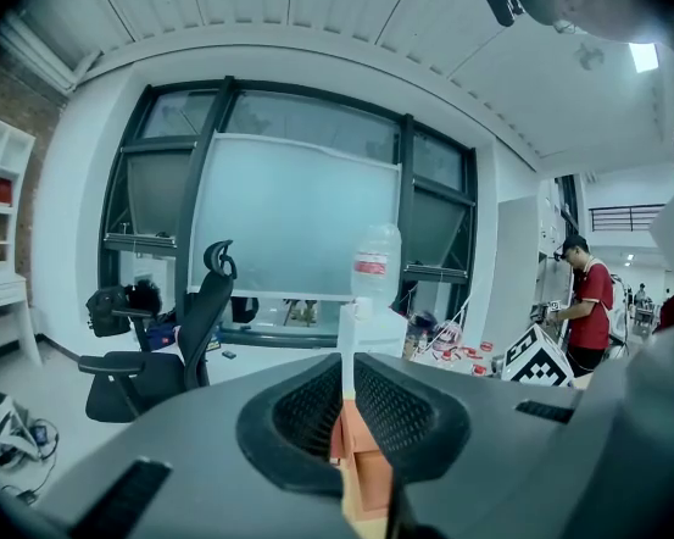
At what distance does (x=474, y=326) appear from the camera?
1550 millimetres

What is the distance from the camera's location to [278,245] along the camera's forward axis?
1.343 meters

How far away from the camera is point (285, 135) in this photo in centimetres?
128.9

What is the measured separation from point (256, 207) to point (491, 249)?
211.5cm

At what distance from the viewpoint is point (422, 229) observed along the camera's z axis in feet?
5.362

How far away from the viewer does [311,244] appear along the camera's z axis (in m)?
1.399

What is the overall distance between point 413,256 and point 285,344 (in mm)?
1372

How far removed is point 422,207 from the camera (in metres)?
1.576

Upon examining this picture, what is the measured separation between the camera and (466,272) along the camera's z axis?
66.52 inches

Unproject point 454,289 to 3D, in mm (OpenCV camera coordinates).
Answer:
(1315, 231, 1862)

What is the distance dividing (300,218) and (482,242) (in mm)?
1761

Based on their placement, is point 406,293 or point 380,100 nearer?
point 380,100

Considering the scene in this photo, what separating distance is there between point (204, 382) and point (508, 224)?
8.026 feet

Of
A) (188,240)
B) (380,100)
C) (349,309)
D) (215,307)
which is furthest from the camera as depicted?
(380,100)

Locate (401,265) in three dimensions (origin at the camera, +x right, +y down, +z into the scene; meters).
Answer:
(0.540, -0.035, 1.490)

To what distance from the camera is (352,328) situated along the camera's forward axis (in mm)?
878

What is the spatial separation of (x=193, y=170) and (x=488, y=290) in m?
2.681

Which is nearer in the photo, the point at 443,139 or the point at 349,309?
the point at 349,309

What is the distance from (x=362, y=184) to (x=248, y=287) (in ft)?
4.023

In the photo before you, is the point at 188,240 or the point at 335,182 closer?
the point at 188,240

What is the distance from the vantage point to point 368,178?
1450 mm

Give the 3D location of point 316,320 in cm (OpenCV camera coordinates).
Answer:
(-17.9, 43.7, 155.7)

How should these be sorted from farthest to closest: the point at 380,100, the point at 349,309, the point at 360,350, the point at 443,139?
the point at 443,139
the point at 380,100
the point at 349,309
the point at 360,350
